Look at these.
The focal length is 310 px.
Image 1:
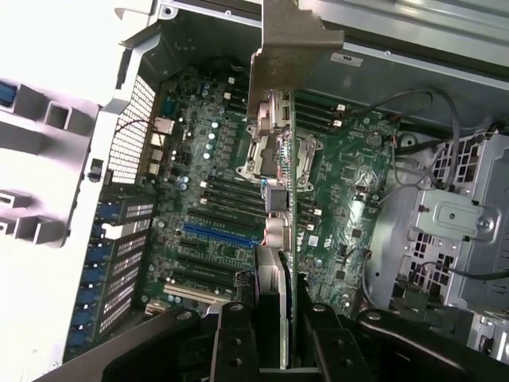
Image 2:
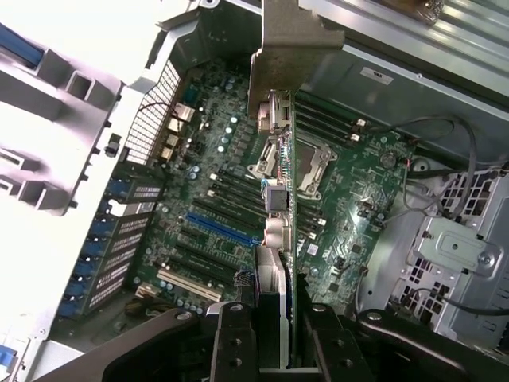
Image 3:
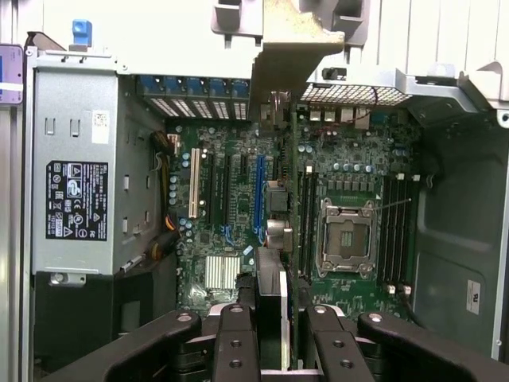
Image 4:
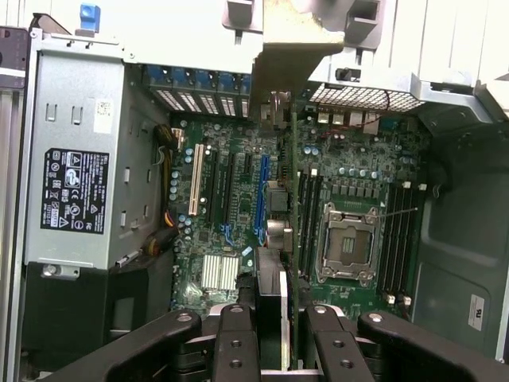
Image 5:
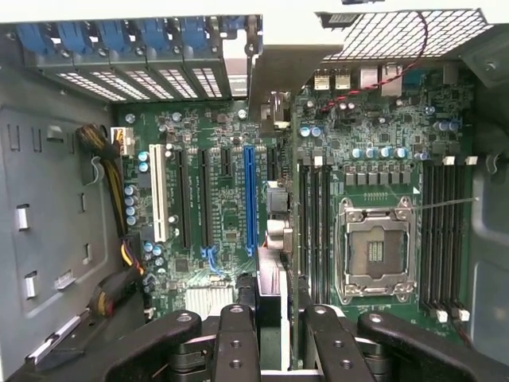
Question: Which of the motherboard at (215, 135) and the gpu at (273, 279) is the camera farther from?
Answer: The motherboard.

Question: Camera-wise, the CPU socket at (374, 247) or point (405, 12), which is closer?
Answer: Point (405, 12).

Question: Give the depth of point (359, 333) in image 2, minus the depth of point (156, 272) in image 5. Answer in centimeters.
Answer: -19.0 cm.

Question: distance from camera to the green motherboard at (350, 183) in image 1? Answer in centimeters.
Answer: 41.0 cm.

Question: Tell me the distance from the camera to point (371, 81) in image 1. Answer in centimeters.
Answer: 33.3 cm.

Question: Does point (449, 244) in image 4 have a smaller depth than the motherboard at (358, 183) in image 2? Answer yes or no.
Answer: Yes.

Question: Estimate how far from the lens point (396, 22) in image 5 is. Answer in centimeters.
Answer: 15.9 cm.

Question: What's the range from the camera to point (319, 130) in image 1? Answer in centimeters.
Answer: 40.7 cm.

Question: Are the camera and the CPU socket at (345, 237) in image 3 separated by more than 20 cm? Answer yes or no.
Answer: Yes.

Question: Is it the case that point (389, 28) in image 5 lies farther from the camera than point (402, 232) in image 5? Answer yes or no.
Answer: No.

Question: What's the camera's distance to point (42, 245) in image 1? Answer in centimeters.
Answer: 42.7 cm.

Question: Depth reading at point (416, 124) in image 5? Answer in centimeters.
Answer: 28.3 cm.

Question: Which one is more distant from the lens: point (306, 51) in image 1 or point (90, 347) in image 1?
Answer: Point (90, 347) in image 1.

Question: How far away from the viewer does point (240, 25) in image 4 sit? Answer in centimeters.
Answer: 39.9 cm.

